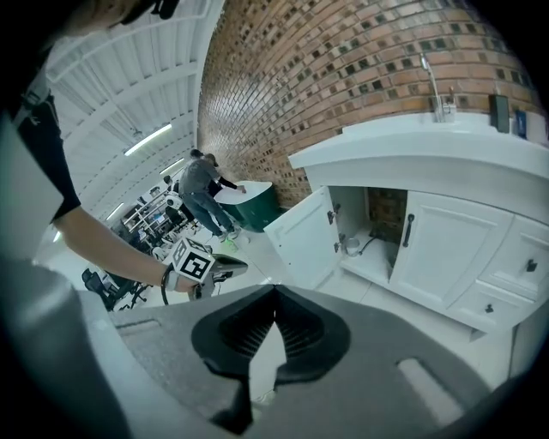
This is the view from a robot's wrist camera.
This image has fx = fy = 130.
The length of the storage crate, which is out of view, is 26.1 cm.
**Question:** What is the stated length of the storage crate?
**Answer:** The stated length of the storage crate is 26.1 cm.

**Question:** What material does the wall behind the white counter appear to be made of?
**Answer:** The wall appears to be made of brick.

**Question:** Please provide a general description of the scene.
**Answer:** A gripper with dark jaws is in the foreground of a large indoor room, facing a white counter with cabinets, one of which has its door open. An arm at the left holds a device bearing a black-and-white square marker. In the background, a person leans over a dark green container, and shelving and chairs are visible farther away.

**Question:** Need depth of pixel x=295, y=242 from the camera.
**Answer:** 0.43 m

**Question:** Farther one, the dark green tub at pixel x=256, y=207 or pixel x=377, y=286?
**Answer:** The dark green tub at pixel x=256, y=207

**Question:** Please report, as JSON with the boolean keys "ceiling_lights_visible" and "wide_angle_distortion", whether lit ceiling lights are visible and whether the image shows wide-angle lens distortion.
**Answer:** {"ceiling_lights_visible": true, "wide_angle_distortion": true}

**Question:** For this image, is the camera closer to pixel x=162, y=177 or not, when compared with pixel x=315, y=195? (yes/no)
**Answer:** No

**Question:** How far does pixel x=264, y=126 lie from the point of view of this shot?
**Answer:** 1.11 m

